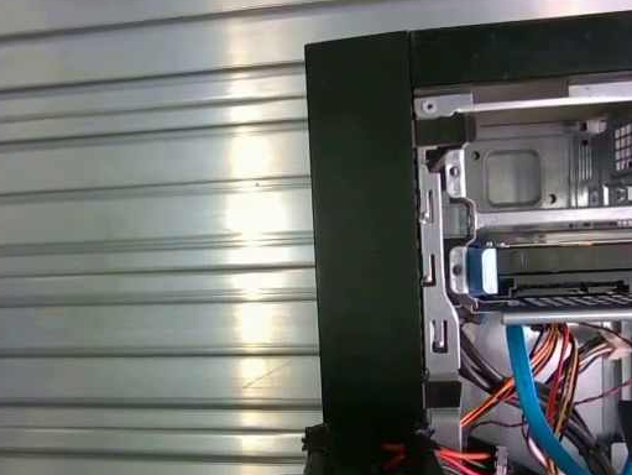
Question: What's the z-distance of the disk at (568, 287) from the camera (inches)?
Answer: about 7.1 in

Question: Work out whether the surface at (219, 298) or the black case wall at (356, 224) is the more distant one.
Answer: the surface at (219, 298)

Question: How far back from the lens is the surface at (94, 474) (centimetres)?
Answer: about 37.5 cm

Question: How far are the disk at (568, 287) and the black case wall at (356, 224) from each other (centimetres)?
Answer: about 8.4 cm

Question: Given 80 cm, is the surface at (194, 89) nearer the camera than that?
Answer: yes

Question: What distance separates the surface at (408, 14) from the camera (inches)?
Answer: about 13.3 in

